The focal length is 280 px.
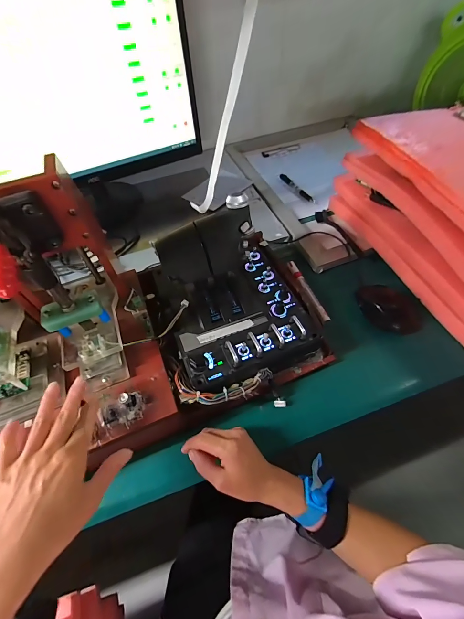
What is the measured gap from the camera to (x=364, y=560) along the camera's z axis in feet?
0.989

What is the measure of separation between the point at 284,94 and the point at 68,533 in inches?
39.11

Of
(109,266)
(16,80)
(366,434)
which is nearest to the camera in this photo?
(109,266)

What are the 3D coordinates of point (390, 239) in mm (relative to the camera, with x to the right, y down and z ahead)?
(272, -121, 483)

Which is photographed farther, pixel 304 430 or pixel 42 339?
pixel 304 430

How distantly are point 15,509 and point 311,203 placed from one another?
26.38 inches

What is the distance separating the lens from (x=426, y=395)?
119.6cm

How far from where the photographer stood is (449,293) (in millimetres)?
412

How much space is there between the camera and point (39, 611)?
0.744ft

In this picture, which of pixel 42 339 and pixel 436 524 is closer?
pixel 42 339

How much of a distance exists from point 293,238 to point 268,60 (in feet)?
1.715

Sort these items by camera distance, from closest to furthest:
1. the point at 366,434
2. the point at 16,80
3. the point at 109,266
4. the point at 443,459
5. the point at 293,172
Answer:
the point at 109,266 < the point at 16,80 < the point at 293,172 < the point at 443,459 < the point at 366,434

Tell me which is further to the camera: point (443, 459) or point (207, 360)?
point (443, 459)

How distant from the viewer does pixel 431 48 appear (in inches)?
28.43

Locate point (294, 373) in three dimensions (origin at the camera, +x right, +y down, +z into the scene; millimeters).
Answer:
(90, 92, 405)

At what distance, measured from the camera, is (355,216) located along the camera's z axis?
545mm

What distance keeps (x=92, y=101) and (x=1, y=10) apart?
15.4 centimetres

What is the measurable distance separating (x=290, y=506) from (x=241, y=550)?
24.9cm

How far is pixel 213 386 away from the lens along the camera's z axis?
343 millimetres

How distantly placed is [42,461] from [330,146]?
866 mm

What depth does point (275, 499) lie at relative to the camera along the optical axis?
30.5cm

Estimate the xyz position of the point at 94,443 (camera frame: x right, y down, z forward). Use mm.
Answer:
(-147, 144, 301)

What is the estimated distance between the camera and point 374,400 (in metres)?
0.531
